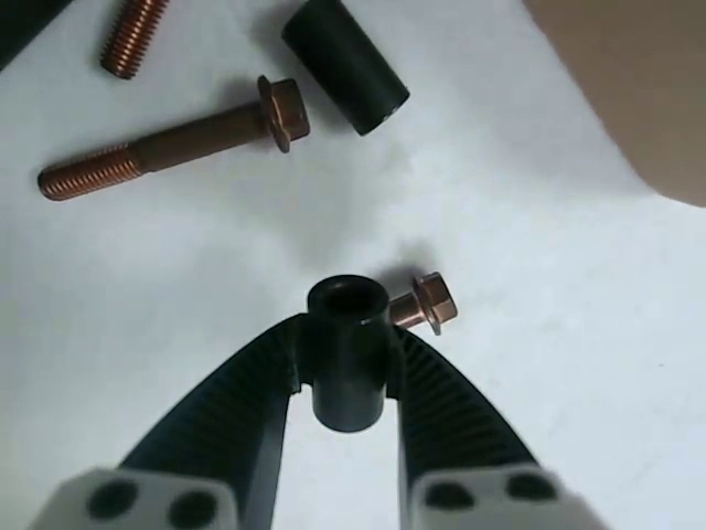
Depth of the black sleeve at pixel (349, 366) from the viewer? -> 114 mm.
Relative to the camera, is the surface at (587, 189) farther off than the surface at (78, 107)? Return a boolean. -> True
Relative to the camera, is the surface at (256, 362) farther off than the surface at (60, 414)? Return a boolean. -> False
